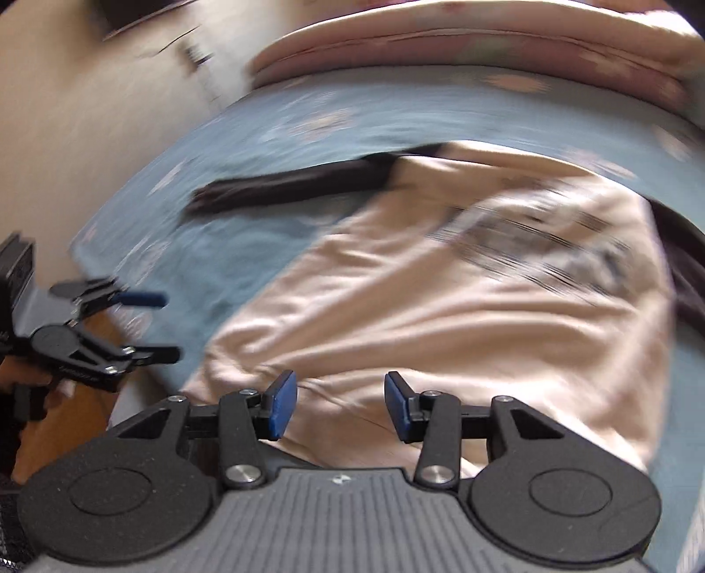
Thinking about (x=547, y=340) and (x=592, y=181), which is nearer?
(x=547, y=340)

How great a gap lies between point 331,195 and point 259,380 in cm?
29.2

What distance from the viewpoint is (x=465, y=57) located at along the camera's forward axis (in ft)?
2.264

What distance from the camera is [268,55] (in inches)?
43.52

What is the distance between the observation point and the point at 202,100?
154.0 cm

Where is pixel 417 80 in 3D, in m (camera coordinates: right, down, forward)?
(0.200, -0.579, 0.699)

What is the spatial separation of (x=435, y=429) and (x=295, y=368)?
0.755 feet

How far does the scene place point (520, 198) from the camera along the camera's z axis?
1.101 ft

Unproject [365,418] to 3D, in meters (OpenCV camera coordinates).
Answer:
(0.020, 0.092, 0.250)

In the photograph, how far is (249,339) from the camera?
33.1 centimetres

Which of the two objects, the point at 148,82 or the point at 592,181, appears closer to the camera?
the point at 592,181

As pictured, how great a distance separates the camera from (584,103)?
466 mm

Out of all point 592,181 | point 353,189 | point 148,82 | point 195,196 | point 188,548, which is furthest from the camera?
point 148,82

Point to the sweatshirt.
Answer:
[441, 318]

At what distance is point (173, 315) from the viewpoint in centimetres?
42.5

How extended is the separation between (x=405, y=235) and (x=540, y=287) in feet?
0.543

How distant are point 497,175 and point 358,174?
7.44 inches

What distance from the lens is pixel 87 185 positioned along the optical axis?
121.7 centimetres
